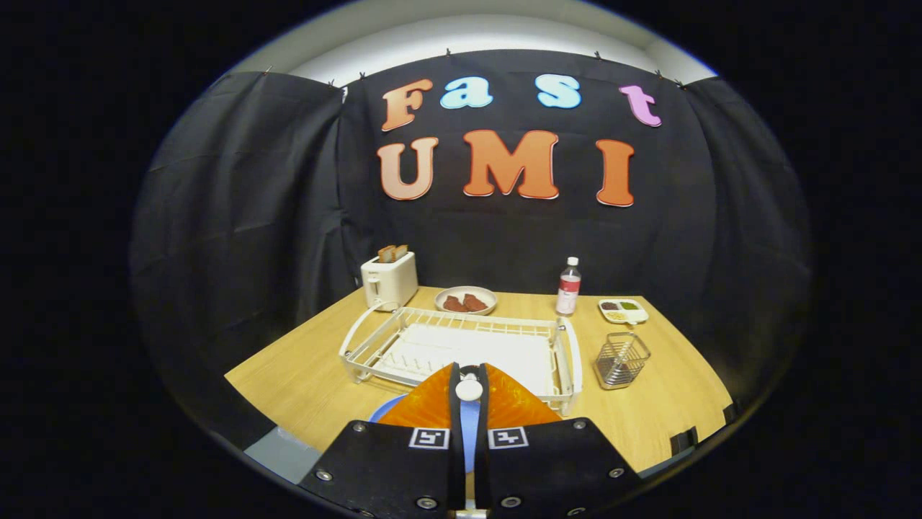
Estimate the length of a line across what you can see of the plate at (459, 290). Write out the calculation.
Real size ≈ 19.9 cm
Opposite edges: (434, 300), (497, 300)
Size in the image = 497 - 434 = 63 px
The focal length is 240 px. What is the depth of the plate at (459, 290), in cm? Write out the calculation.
Distance = focal length * real size / size in the image = 240 * 19.9 / 63 = 75.8 cm
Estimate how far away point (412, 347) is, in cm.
48.9
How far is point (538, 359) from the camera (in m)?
0.44
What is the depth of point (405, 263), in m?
0.71
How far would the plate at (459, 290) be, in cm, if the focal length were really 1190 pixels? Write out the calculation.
Distance = focal length * real size / size in the image = 1190 * 19.9 / 63 = 375.9 cm
